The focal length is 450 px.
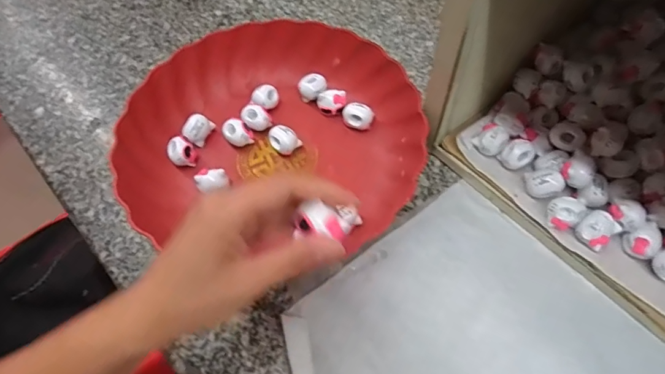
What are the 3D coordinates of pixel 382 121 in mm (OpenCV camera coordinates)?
(45, -59, 406)

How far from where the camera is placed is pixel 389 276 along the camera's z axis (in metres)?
0.33

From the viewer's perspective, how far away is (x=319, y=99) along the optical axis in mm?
410

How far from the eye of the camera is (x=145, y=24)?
50.6cm

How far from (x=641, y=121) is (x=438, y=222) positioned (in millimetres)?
170

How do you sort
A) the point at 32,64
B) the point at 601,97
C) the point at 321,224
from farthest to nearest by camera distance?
1. the point at 32,64
2. the point at 601,97
3. the point at 321,224

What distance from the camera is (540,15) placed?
376 mm

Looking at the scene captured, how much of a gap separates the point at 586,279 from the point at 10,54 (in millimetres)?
599

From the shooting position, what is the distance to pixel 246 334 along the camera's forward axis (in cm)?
32.2

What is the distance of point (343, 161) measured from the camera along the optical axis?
396mm

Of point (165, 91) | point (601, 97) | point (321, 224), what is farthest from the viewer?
point (165, 91)

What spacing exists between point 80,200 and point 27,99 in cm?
15.0

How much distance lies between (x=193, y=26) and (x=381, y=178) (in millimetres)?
288

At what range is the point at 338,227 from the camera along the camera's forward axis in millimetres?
241

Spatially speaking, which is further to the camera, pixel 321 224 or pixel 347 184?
pixel 347 184

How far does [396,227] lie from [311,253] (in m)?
0.14

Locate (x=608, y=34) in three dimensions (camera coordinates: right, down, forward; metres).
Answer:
(0.225, -0.124, 0.367)

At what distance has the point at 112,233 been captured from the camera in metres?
0.37

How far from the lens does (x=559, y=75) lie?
36.0 centimetres

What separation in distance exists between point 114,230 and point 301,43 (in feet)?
0.77

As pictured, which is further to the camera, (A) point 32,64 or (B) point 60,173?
(A) point 32,64

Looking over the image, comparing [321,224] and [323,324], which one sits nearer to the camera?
[321,224]

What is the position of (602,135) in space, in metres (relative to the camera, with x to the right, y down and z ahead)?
(0.197, -0.037, 0.329)
